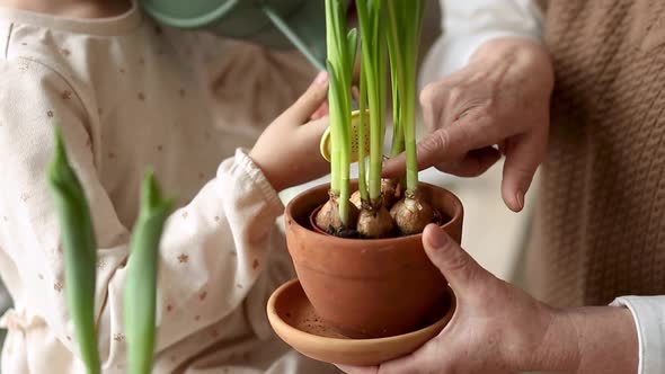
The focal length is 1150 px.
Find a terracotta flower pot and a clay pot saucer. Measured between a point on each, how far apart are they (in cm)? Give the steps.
Terracotta flower pot: pixel (368, 269), depth ~ 75.4 cm
Clay pot saucer: pixel (335, 343), depth ~ 77.1 cm
Offset in the image plane ~ 5.5 cm
Depth offset = 77.1 - 75.4 = 1.7 cm
Straight-line distance = sqrt(offset in the image plane**2 + depth offset**2) = sqrt(5.5**2 + 1.7**2) = 5.8 cm
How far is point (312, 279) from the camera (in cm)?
78.4
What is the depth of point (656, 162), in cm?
97.1
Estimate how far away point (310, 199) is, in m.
0.834
